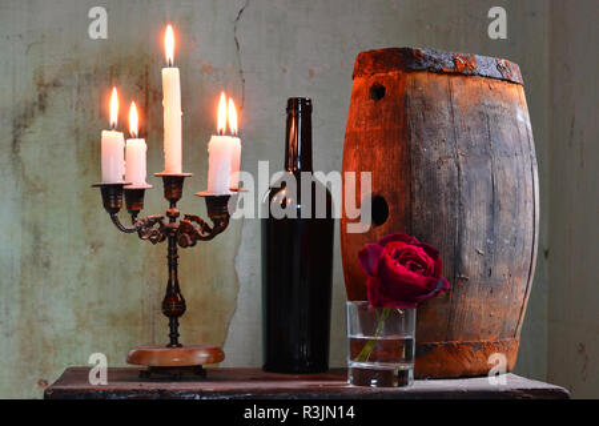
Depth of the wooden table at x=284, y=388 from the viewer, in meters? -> 1.24 m
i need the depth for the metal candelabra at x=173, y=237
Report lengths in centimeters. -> 134 cm
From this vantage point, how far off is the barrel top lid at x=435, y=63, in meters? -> 1.29 m
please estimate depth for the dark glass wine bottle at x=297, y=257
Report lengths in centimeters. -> 134 cm
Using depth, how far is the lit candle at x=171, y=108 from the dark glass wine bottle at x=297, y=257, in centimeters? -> 22 cm
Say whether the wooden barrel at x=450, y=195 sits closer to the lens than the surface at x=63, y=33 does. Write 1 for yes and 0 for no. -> 1
